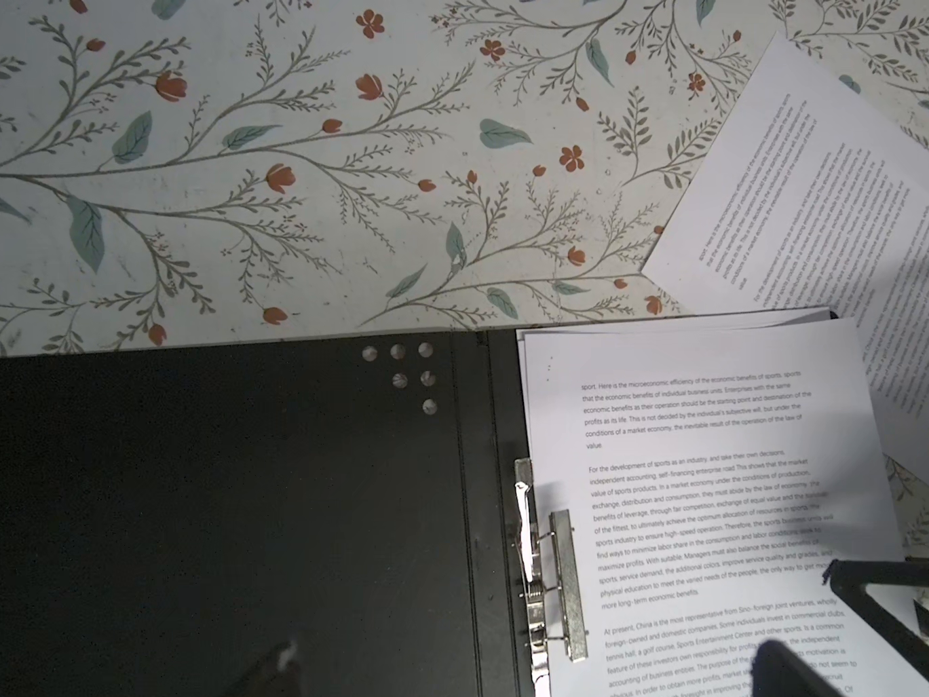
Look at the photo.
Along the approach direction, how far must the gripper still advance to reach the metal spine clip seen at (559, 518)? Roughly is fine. Around 5 inches to go.
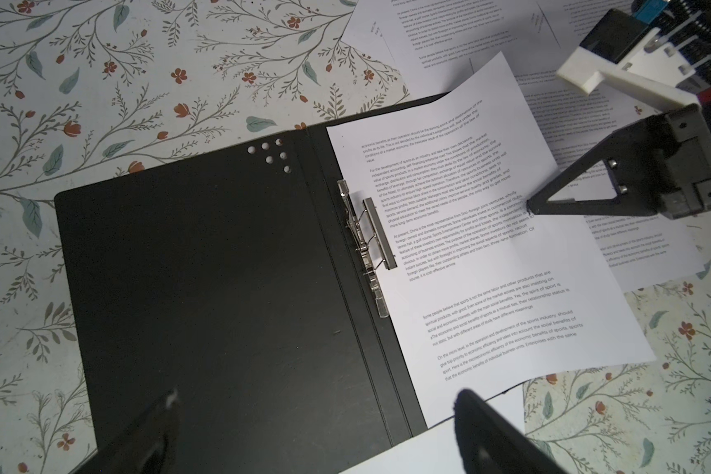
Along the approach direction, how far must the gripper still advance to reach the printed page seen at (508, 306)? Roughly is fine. Around 7 inches to go.
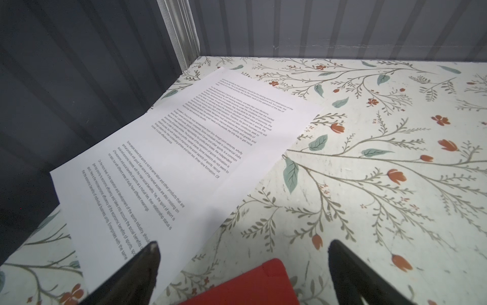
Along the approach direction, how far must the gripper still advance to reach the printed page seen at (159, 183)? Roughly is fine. Around 4 inches to go.
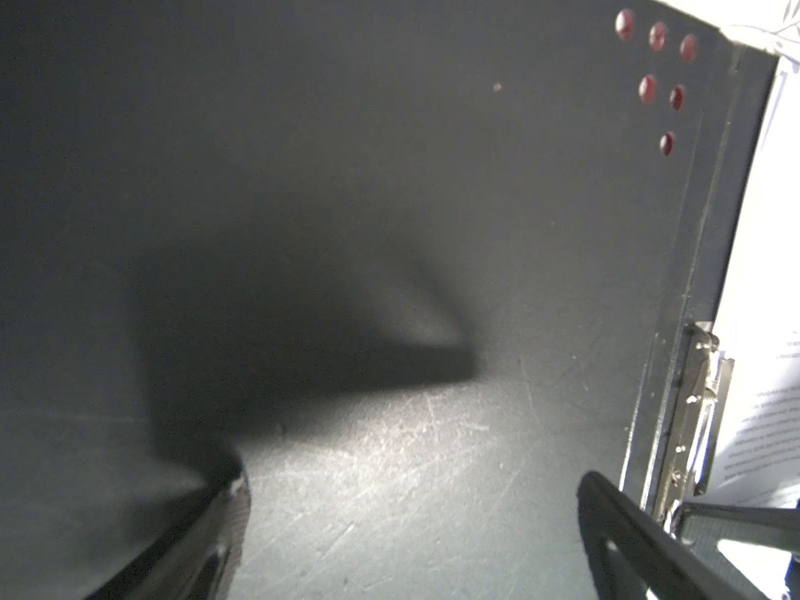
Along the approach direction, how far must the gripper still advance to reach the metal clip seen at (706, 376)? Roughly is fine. Around 2 inches to go.
